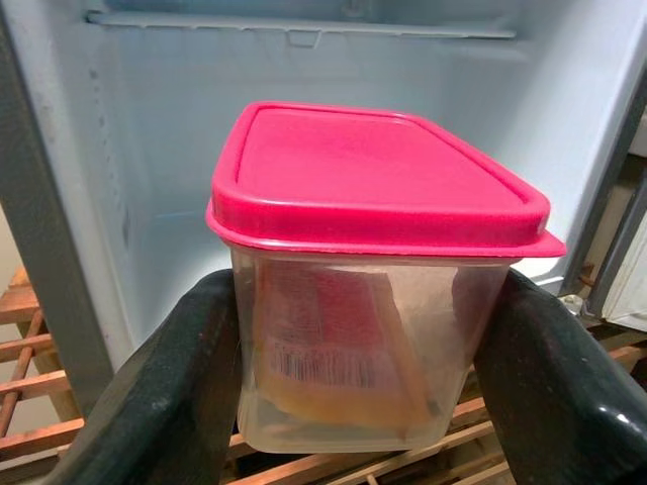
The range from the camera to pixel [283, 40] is 36 cm.
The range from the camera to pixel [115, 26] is 27 cm.
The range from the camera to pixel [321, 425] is 10 cm.
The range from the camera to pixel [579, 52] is 31 cm.
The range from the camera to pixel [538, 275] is 34 cm.
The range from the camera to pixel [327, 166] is 9 cm.
